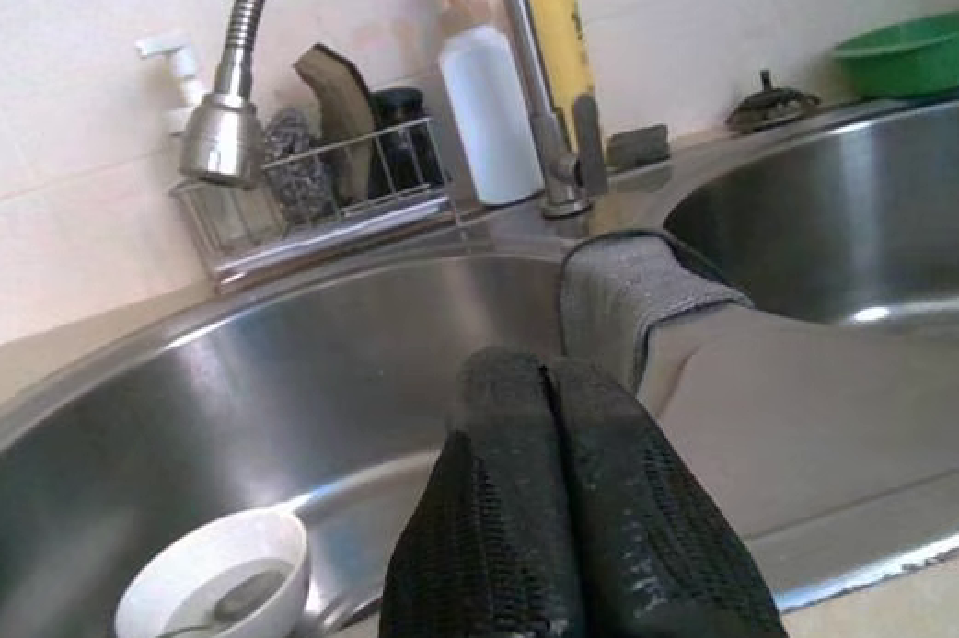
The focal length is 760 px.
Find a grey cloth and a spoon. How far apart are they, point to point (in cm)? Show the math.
Grey cloth: pixel (626, 282), depth ≈ 37.7 cm
Spoon: pixel (242, 602), depth ≈ 44.9 cm
Offset in the image plane ≈ 28.8 cm
Depth offset = 44.9 - 37.7 = 7.2 cm
Straight-line distance = √(offset in the image plane² + depth offset²) = √(28.8² + 7.2²) = 29.7 cm
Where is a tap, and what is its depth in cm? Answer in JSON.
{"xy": [221, 138], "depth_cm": 35.0}
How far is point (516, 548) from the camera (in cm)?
6.0
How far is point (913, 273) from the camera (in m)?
0.560
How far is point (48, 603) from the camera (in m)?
0.398
